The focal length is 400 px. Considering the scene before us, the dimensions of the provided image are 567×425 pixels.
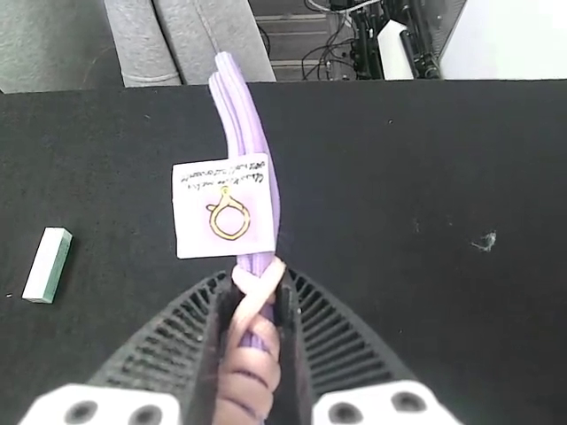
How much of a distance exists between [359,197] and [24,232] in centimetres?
30.0

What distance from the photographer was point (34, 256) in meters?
0.35

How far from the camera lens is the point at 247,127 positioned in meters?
0.14

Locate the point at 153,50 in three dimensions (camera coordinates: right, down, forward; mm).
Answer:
(-145, -183, 471)

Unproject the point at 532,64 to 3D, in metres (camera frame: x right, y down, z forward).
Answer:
(0.394, -0.220, 0.622)

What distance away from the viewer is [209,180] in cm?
13.7

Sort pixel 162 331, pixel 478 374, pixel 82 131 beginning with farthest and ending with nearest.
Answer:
pixel 82 131, pixel 478 374, pixel 162 331

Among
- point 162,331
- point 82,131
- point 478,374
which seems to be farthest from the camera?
point 82,131

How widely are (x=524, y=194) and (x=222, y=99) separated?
309mm

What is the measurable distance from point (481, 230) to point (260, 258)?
272 mm

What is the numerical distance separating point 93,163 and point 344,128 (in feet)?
0.79

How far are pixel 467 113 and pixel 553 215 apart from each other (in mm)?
118

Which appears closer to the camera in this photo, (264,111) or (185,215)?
(185,215)

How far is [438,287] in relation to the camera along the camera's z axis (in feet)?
1.06

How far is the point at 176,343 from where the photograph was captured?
101 mm

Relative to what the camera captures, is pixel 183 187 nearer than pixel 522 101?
Yes

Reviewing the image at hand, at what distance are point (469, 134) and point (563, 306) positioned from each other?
0.17 meters

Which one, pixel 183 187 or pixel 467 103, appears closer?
pixel 183 187

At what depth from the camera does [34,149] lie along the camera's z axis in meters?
0.39

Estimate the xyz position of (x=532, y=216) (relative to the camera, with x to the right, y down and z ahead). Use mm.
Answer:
(216, 9, 342)

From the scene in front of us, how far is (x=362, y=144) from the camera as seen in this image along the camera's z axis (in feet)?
1.24

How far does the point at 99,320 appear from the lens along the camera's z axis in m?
0.33

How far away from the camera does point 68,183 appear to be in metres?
0.38
